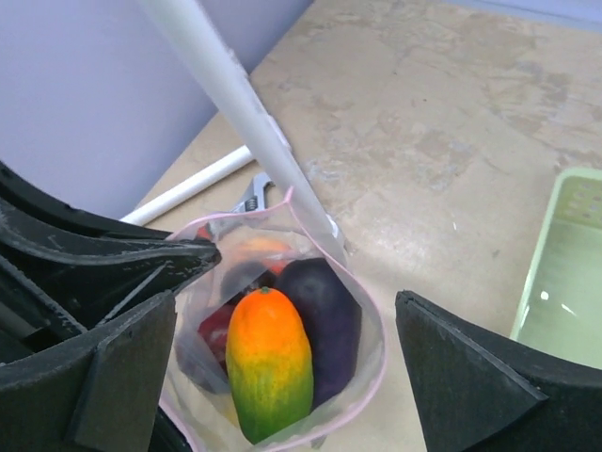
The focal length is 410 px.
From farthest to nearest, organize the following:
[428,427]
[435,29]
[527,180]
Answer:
[435,29], [527,180], [428,427]

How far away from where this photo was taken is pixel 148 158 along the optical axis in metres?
0.65

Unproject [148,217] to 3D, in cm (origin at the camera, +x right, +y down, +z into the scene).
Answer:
(-22.7, -1.2, 60.0)

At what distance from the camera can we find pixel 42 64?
18.80 inches

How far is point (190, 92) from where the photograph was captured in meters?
0.65

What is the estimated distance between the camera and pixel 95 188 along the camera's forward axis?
0.60 metres

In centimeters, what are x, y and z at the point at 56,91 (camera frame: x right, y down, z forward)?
(-30.7, -16.8, 50.3)

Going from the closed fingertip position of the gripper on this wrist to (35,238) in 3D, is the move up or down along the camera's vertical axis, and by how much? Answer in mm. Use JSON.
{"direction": "up", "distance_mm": 23}

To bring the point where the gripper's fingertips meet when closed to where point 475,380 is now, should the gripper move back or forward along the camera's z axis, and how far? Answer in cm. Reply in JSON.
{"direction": "back", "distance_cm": 6.0}

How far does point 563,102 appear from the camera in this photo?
50.1 cm

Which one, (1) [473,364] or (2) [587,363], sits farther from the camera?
(2) [587,363]

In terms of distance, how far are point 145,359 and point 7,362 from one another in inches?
3.49

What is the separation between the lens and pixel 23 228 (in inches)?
6.03

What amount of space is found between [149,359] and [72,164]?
0.53m

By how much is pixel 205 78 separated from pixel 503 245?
14.17 inches

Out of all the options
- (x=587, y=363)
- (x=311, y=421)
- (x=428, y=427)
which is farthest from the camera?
(x=587, y=363)

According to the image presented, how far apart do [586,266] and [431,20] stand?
0.42 metres

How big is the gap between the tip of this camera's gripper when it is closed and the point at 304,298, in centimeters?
16.3

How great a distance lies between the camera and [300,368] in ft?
0.88

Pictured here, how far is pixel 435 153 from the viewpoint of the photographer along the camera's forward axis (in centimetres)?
52.2

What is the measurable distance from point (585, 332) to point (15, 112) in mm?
663

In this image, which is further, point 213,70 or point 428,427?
point 213,70

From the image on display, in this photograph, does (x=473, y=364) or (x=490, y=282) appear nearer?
(x=473, y=364)

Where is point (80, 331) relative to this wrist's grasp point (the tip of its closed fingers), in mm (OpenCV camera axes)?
(-96, 21, 36)

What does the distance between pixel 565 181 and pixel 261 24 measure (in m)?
0.54

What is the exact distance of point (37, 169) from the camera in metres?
0.53

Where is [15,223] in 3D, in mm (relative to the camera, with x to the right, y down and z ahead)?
(-108, -1, 150)
